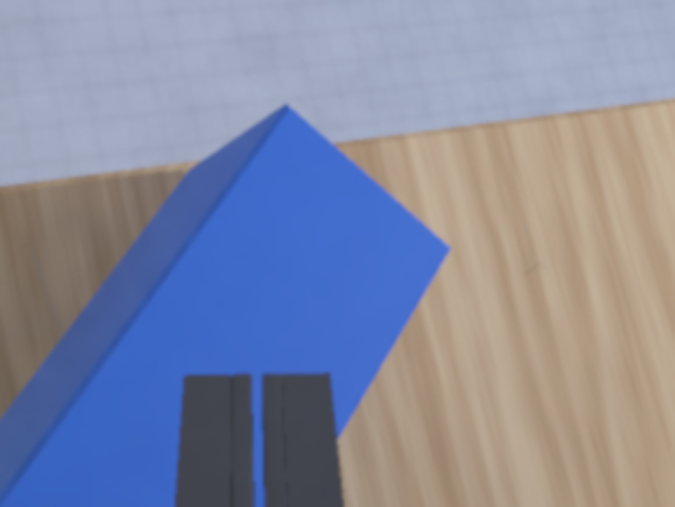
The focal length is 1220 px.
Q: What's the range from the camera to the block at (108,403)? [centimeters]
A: 20.8 cm
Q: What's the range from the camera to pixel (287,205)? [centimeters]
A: 23.2 cm
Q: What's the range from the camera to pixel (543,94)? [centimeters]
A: 122.4 cm
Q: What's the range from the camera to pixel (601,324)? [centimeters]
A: 33.2 cm
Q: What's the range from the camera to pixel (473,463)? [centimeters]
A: 30.4 cm
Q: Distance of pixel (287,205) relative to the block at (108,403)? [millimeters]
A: 51 mm
